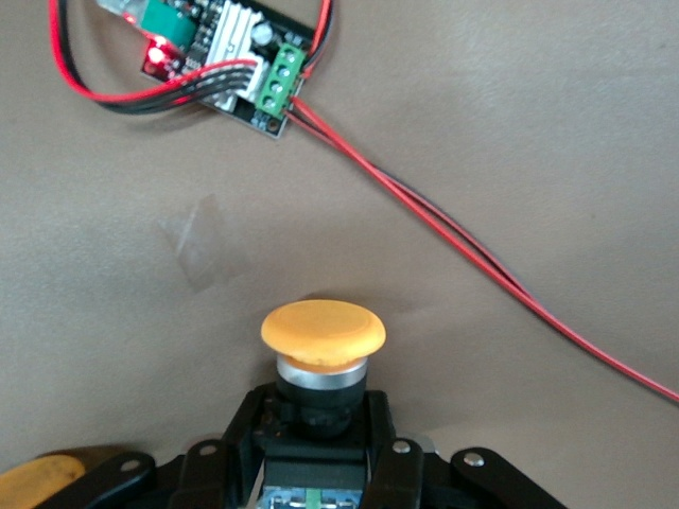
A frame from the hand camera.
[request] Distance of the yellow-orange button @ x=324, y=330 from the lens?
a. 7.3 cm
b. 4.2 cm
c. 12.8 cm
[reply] c.
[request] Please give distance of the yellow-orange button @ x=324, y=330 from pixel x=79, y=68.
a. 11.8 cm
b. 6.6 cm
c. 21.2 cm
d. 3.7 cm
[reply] a.
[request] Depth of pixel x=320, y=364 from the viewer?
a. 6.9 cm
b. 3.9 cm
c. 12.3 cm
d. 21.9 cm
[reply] c.
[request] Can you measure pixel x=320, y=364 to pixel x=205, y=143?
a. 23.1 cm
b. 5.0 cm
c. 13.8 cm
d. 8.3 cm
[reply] d.
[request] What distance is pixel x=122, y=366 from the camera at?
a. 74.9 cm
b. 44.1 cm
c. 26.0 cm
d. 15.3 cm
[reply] d.
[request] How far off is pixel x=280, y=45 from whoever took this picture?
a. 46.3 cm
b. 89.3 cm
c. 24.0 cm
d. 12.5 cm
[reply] d.
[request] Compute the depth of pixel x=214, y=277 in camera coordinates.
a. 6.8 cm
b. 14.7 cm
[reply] b.
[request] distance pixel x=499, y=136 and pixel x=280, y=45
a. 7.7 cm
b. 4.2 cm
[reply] a.
